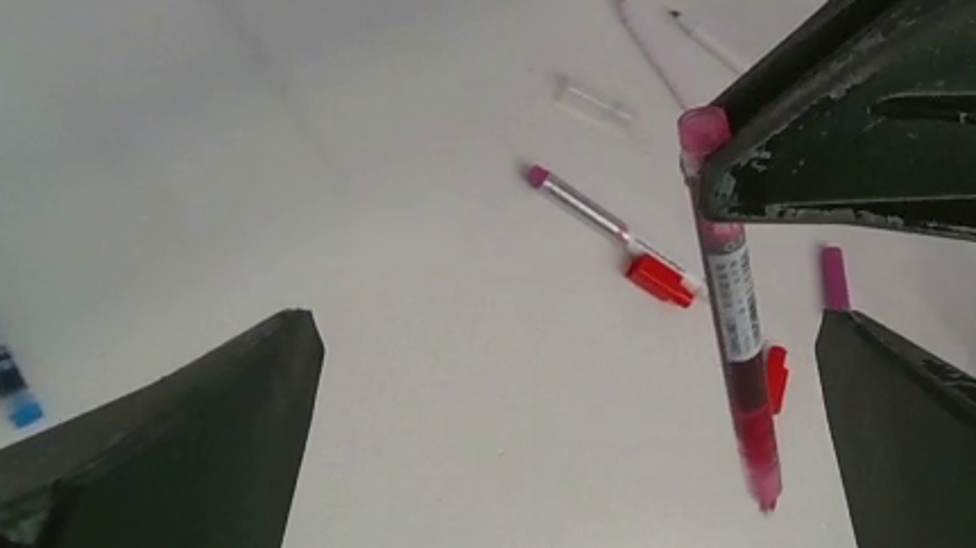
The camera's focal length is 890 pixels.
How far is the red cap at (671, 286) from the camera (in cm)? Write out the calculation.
True size: about 3.8 cm
Edges: (630, 261), (694, 300)
Size in the image = sqrt((694 - 630)^2 + (300 - 261)^2) = 75 px
Distance from the camera = focal length * true size / size in the image = 890 * 3.8 / 75 = 45.1 cm
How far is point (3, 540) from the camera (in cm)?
6.7
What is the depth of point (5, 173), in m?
0.322
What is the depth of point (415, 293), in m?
0.378
